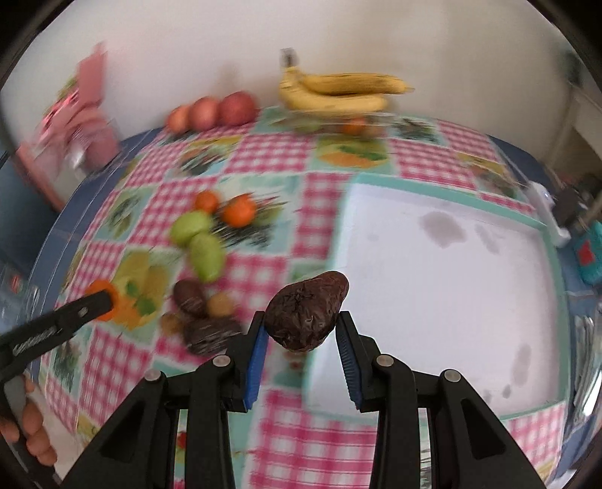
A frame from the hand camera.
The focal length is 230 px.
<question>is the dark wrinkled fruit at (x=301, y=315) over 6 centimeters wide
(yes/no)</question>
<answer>no</answer>
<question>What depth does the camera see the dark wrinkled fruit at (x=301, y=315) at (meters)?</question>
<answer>roughly 0.105 meters</answer>
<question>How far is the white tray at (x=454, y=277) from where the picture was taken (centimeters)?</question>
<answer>roughly 19.4 centimeters</answer>
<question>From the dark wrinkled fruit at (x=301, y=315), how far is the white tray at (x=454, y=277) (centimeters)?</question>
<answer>roughly 17.9 centimeters</answer>
